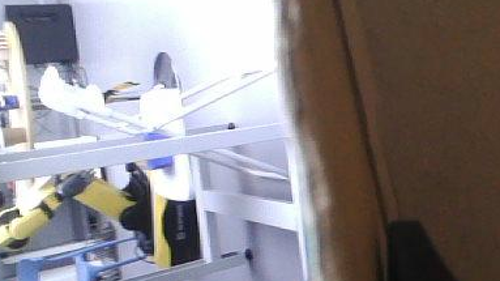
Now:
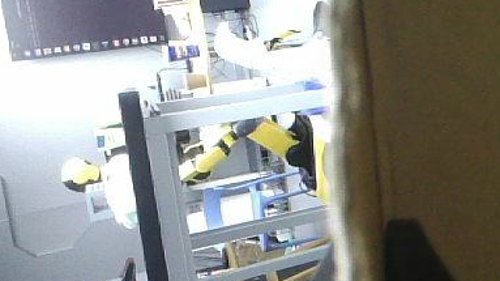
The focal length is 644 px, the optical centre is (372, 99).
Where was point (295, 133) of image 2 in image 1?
[131, 194]
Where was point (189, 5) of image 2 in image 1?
[9, 52]
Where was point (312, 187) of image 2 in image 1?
[150, 252]
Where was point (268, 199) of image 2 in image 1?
[96, 269]
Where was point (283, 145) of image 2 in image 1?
[117, 207]
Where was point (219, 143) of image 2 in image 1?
[41, 205]
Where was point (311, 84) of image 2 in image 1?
[154, 135]
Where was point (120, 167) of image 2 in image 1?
out of view
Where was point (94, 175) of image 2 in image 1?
out of view
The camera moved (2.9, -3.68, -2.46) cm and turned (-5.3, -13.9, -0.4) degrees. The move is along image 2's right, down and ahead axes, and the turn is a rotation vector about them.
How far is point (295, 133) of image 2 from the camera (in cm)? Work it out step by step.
In image 1: (131, 194)
Lens distortion: small
Without the rotation = (131, 194) rotated by (5.3, 13.9, 0.4) degrees = (298, 129)
Disparity in y = 129 - 133 = -4 px, too small to triangulate
Depth by eye ~ 356.7 cm
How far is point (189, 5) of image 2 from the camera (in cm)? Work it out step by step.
In image 1: (9, 52)
Lens distortion: small
Without the rotation = (9, 52) rotated by (5.3, 13.9, 0.4) degrees = (191, -3)
Disparity in y = -3 - 5 = -8 px, too small to triangulate
Depth by eye ~ 330.9 cm
